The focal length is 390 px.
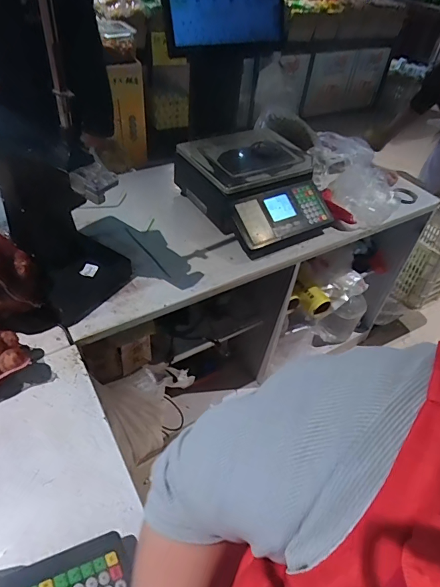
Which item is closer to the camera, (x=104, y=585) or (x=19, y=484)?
(x=104, y=585)

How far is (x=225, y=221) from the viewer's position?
3.522 feet

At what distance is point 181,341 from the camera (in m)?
1.25

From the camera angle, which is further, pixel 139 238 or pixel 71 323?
pixel 139 238

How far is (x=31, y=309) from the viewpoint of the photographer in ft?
2.57

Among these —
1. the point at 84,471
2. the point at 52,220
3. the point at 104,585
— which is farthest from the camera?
the point at 52,220

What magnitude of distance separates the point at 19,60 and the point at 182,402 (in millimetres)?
1261

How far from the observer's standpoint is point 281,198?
1062mm

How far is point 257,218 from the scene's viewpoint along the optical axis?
102.9 cm

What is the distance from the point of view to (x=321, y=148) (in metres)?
1.35

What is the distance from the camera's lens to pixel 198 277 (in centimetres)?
98.1

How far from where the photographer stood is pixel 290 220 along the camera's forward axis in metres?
1.06

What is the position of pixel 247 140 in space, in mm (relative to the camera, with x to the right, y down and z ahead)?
(88, -484, 1216)

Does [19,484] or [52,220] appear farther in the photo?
[52,220]

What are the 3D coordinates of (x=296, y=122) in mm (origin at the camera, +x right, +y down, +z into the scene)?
(257, -575, 1293)

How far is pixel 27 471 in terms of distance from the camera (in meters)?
0.62

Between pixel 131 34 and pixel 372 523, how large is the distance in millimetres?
2887

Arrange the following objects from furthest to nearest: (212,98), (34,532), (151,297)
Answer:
(212,98), (151,297), (34,532)

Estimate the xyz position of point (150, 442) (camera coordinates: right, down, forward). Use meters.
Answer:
(-0.198, 0.428, 1.105)

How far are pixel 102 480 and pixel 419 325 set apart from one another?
177.8 cm

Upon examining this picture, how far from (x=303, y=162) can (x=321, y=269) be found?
476mm

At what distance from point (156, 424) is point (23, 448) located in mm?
505

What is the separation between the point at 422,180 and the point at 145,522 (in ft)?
6.05
